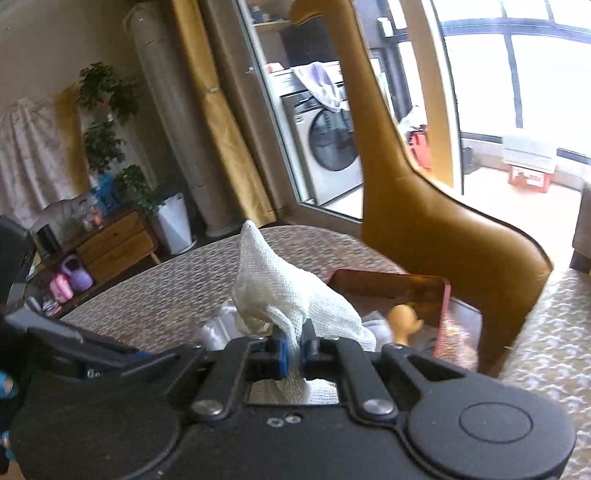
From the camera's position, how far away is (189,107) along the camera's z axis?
1627 mm

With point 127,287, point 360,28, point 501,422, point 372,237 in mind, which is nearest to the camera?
point 501,422

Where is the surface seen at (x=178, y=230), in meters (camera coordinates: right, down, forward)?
(-0.827, -0.078, 1.939)

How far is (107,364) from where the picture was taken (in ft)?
0.377

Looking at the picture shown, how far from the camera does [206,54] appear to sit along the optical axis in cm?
141.7

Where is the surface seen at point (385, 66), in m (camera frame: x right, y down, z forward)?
(0.812, -1.604, 2.206)

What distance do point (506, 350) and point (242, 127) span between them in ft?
5.732

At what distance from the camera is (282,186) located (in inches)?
73.61

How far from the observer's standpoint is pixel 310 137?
1.880 metres

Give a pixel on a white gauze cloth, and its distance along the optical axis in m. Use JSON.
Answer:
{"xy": [277, 291], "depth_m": 0.130}

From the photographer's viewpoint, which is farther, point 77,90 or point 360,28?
point 77,90

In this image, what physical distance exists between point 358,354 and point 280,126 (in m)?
1.768

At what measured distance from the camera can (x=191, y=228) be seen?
213.2 centimetres

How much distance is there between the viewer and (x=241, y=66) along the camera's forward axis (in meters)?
1.469

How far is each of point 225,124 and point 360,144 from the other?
43.08 inches

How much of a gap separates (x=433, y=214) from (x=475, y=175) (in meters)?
1.712

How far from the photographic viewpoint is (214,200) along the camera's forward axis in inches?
76.32

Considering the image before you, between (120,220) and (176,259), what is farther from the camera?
(120,220)

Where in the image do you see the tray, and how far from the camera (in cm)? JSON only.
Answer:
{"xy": [446, 303], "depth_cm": 32.3}
